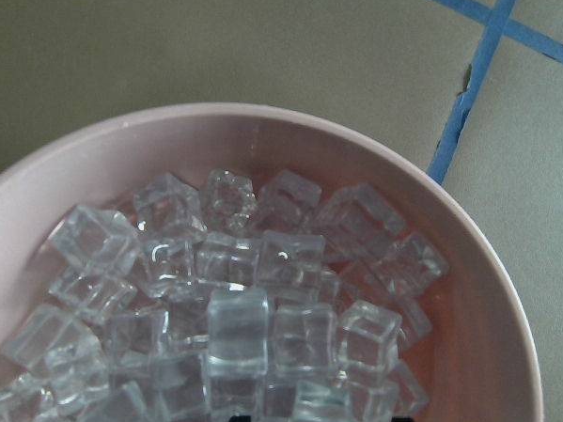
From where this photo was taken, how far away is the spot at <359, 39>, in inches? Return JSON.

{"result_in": 9}

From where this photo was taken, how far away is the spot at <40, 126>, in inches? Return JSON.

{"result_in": 9}

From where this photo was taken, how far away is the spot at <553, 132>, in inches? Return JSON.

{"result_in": 10}

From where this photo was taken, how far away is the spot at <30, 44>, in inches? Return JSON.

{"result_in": 8}

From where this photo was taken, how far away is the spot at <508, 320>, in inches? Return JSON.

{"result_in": 6}

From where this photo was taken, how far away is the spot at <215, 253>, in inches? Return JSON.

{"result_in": 7}

